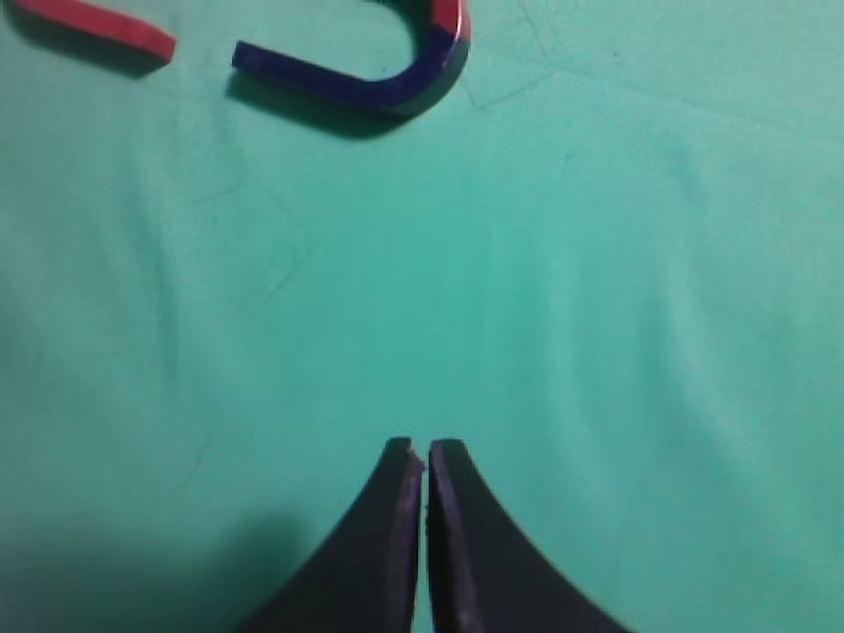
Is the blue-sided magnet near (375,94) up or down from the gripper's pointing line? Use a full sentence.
For pointing at the blue-sided magnet near (375,94), the required vertical shift in gripper coordinates is up.
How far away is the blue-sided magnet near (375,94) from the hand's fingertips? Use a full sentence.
The distance from the fingertips to the blue-sided magnet near (375,94) is 16.9 cm.
